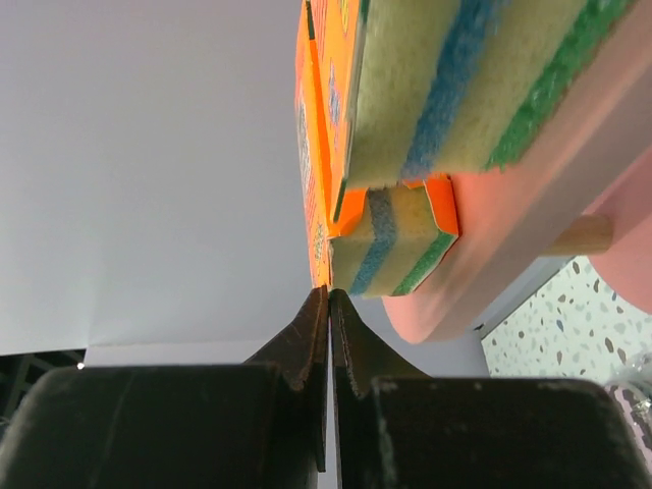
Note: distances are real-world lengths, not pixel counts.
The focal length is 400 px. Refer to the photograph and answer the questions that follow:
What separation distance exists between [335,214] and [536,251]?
60 mm

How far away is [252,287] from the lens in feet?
2.438

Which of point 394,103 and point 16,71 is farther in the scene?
point 16,71

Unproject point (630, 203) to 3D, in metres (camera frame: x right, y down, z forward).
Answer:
(0.192, -0.031, 0.256)

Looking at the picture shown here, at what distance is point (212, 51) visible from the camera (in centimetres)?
36.4

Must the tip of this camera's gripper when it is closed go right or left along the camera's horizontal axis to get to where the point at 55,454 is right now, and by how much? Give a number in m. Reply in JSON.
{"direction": "left", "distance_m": 0.019}

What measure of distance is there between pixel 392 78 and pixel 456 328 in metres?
0.123

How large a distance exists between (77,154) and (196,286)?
32.3 centimetres

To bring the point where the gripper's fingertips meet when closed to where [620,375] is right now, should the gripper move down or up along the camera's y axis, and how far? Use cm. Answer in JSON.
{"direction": "down", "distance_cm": 14.5}

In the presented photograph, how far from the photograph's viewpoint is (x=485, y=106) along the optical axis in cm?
8.2

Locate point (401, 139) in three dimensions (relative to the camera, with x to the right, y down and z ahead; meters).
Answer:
(0.015, -0.024, 0.086)

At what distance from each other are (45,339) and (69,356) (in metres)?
2.409

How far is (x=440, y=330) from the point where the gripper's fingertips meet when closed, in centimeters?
5.5

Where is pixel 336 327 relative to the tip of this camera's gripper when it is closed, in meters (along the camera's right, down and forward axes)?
(0.002, 0.002, -0.044)

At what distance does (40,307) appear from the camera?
2.420 ft

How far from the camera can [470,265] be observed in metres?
0.132

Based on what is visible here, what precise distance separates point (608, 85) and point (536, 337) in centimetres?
73.1

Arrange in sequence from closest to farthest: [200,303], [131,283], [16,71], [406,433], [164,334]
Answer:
[406,433] < [16,71] < [131,283] < [200,303] < [164,334]

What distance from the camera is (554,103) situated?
0.273 ft

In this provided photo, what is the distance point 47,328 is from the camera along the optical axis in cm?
81.9

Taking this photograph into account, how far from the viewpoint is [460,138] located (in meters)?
0.089

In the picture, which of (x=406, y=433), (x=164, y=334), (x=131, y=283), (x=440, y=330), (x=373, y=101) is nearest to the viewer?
(x=406, y=433)

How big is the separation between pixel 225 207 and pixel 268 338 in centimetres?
49.7

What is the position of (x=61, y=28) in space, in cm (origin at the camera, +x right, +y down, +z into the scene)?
(-23.4, -19.1, 34.0)

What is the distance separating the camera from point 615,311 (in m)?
0.524

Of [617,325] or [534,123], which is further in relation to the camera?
[617,325]

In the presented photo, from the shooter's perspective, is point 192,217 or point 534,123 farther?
point 192,217
